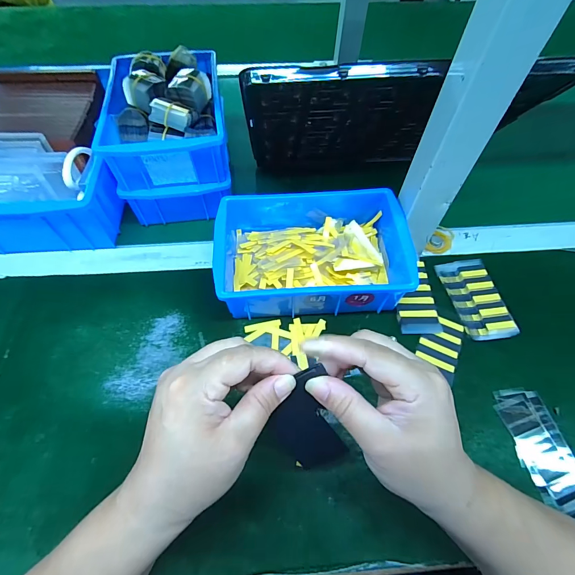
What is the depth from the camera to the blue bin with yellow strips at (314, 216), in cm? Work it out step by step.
Edges: (211, 266), (418, 256)
Real size across the view ≈ 23.2 cm
Size in the image = √((418 - 211)² + (266 - 256)²) = 207 px
Focal length ≈ 330 px
Depth = focal length × real size / size in the image = 330 × 23.2 / 207 = 37.0 cm
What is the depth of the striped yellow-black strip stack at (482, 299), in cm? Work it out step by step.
Edges: (455, 261), (498, 339)
Real size across the view ≈ 10.0 cm
Size in the image = √((498 - 455)² + (339 - 261)²) = 89 px
Depth = focal length × real size / size in the image = 330 × 10.0 / 89 = 37.1 cm
